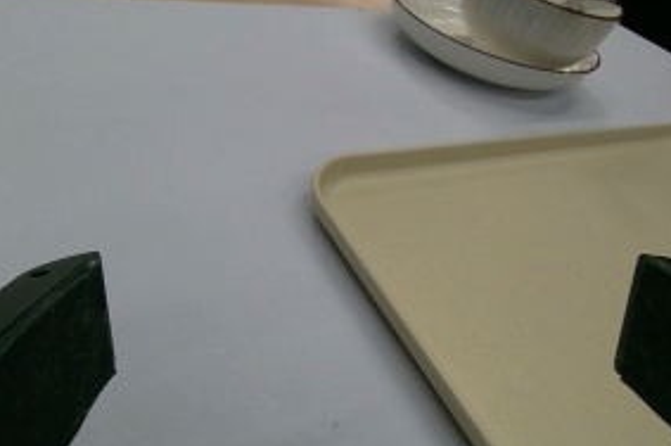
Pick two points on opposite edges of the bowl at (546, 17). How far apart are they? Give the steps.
Actual size ≈ 10.2 cm
Edges: (465, 22), (617, 22)
Size in pixels = 617 − 465 = 152 px
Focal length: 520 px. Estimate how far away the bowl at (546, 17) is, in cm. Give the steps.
Depth = focal length × actual size / size in pixels = 520 × 10.2 / 152 = 34.9 cm
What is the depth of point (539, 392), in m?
0.20
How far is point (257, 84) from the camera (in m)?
0.32
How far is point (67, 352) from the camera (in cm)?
7.7
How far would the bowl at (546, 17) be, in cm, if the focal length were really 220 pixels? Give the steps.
Depth = focal length × actual size / size in pixels = 220 × 10.2 / 152 = 14.8 cm
